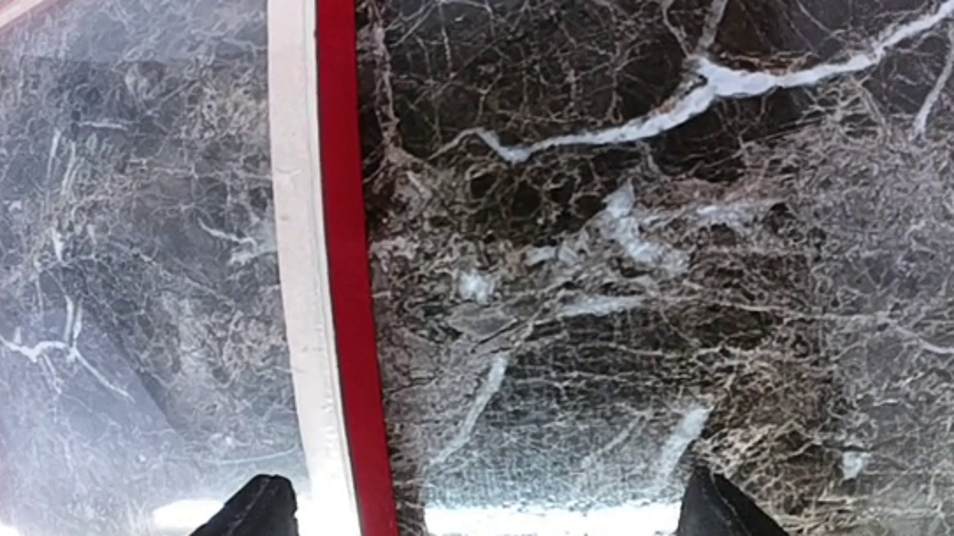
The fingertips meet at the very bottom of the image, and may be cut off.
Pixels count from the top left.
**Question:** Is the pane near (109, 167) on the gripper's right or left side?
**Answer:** left

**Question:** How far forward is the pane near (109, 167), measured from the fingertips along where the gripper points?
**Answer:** around 12.8 cm

